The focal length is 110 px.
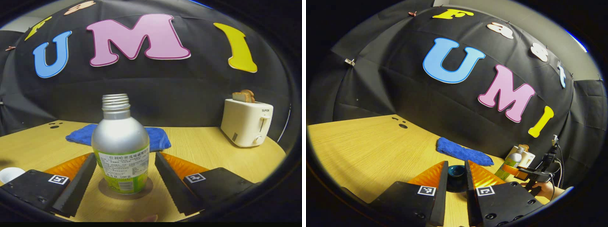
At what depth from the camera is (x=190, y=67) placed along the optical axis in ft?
1.254

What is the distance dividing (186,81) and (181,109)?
0.137 m

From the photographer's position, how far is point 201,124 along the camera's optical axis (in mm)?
477

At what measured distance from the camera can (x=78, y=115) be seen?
1.646 ft

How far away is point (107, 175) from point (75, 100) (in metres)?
0.505

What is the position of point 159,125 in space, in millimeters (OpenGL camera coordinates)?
(37, -59, -497)

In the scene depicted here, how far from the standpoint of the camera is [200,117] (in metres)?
0.467

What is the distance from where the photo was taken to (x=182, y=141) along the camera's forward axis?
326 millimetres

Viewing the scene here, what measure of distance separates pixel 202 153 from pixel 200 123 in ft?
0.821

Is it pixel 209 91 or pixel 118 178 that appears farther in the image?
pixel 209 91

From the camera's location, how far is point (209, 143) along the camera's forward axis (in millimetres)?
304

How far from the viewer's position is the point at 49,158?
0.606ft

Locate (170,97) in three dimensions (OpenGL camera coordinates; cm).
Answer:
(8.1, 7.1, -44.3)

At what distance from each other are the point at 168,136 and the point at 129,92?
24.5cm

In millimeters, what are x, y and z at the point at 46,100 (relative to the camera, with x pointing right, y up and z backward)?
(-613, 102, -440)

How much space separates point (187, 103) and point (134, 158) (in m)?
0.395

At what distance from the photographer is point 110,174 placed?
0.358ft

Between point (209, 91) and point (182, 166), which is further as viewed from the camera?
point (209, 91)

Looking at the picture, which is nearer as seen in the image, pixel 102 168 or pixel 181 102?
pixel 102 168

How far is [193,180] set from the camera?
2.73 inches

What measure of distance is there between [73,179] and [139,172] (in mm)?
79
